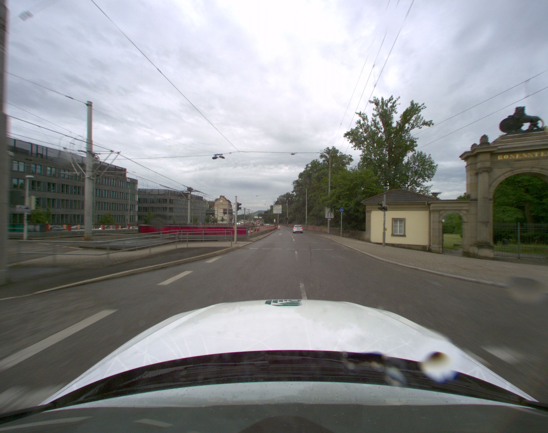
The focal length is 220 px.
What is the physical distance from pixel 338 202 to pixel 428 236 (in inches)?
450

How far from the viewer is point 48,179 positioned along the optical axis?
52.7 m

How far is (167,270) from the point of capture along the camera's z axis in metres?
6.61

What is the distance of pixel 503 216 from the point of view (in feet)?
93.1

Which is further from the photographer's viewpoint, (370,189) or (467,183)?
(370,189)

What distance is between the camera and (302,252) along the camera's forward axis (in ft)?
37.1

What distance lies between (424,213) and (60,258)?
25561mm

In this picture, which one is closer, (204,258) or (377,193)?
(204,258)

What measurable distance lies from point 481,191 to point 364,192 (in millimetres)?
11673

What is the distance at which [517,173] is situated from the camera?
15978mm

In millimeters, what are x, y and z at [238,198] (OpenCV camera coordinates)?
(-2413, -1231, 15339)

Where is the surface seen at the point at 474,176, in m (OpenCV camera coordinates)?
(16.02, -3.17, 17.14)

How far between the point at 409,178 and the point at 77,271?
40.2m

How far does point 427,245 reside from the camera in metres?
20.1

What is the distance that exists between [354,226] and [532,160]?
15528 millimetres

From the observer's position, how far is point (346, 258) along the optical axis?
8.82m

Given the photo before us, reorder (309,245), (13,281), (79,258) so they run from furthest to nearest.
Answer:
(309,245) → (79,258) → (13,281)

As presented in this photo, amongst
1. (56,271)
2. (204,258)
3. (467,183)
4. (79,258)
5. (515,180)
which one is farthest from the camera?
(515,180)

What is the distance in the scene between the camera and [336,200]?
29.3 metres

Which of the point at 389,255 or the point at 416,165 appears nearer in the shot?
the point at 389,255

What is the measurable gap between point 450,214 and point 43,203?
247 feet

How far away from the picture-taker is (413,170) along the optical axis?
3408 centimetres

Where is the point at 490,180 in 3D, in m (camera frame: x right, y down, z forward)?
(16.85, -2.77, 16.69)
